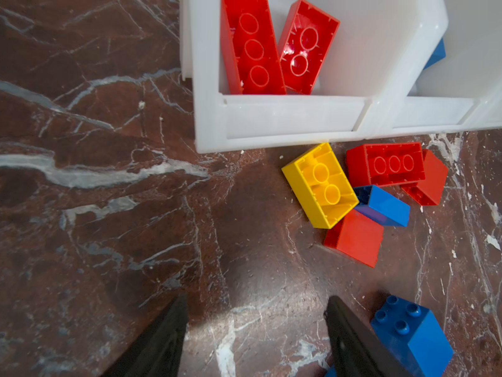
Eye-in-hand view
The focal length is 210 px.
- gripper advance to level with the blue lego at <380, 206>: 64 millimeters
- pre-approach fingertip alignment for the blue brick at <438, 58>: 163 millimeters to the right and 99 millimeters up
- lateral and vertical fingertip move to the yellow brick at <315, 176>: 43 millimeters to the right and 27 millimeters up
- TCP lateral offset to the red lego at <311, 28>: 39 millimeters to the right
- Wrist image vertical direction from the gripper's centerline for the red lego at <311, 28>: up
- the yellow brick at <315, 176> ahead of fingertips along the approach axis: 75 millimeters
